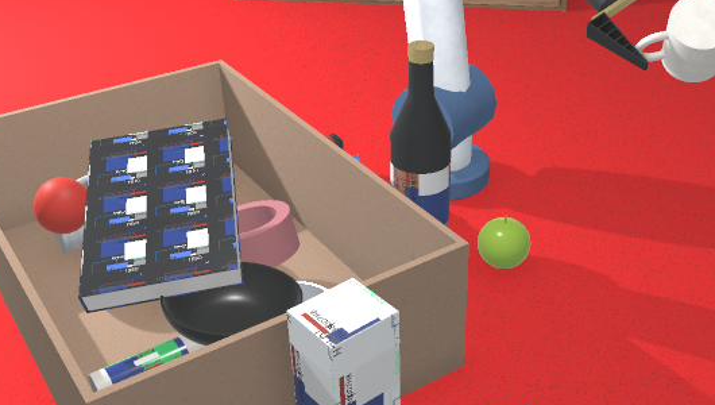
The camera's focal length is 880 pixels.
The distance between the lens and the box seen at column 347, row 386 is 76.5 cm.
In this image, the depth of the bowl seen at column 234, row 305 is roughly 97.7 cm.
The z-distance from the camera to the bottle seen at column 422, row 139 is 104.7 cm.
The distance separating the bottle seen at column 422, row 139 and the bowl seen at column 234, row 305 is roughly 29.5 cm.
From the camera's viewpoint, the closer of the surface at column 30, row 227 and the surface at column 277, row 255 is the surface at column 277, row 255.
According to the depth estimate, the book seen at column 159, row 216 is 96.7 cm from the camera.
